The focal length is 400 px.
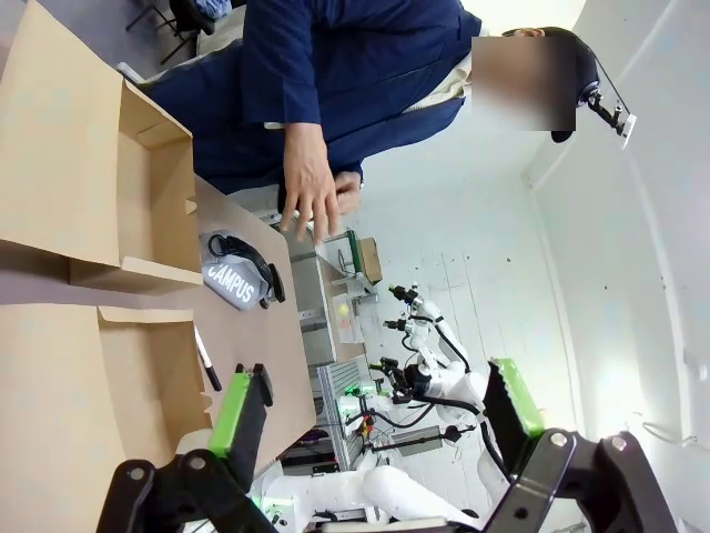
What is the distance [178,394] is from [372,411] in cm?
165.3

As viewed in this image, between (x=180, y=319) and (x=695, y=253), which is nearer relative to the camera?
(x=180, y=319)

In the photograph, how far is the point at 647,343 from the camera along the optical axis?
192.4cm

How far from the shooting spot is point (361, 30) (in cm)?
57.7

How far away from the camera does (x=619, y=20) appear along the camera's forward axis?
1557mm

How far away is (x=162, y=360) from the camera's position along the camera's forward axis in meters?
0.488

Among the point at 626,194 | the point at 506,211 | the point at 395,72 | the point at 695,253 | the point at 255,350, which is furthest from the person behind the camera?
the point at 506,211

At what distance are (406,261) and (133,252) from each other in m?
3.167

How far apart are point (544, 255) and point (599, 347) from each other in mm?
1093

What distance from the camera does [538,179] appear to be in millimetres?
3339

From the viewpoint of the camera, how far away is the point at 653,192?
1727mm

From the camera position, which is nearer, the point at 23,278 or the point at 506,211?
the point at 23,278

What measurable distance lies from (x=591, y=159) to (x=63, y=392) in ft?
9.601

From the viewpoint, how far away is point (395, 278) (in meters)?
3.538

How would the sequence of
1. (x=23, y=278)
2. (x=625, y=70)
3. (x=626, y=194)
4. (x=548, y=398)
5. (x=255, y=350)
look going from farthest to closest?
1. (x=548, y=398)
2. (x=626, y=194)
3. (x=625, y=70)
4. (x=255, y=350)
5. (x=23, y=278)

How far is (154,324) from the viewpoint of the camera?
494 millimetres

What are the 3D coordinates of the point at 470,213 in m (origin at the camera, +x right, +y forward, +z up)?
(1.081, 3.624, 0.548)

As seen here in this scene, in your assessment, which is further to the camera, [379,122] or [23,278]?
[379,122]

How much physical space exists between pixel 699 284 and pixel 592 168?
1.207 m

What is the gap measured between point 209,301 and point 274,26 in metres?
0.472

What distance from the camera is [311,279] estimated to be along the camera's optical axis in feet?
6.816

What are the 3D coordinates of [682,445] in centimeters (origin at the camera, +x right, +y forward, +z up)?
(177.5, 149.9, -93.8)

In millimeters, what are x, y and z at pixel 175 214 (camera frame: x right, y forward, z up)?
(-266, 553, 85)
